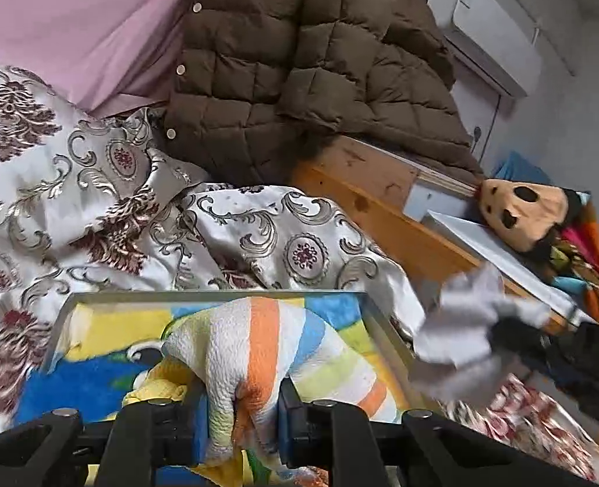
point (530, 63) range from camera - 1.800m
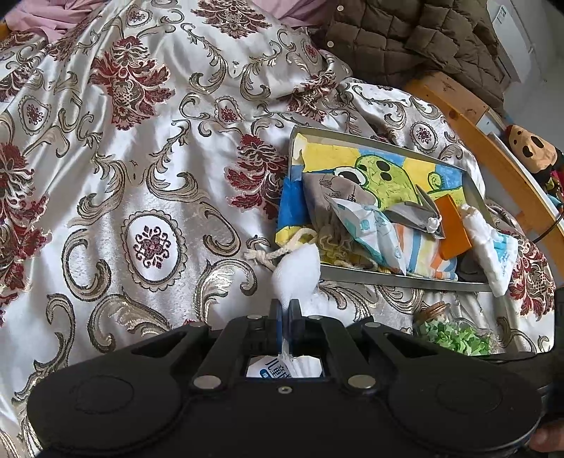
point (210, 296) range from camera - 0.221m
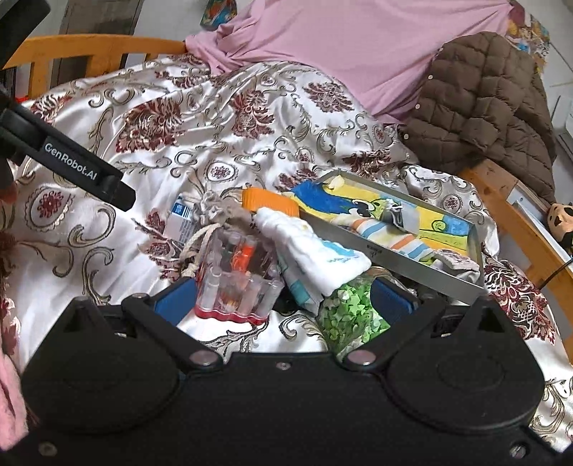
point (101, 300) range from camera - 0.194m
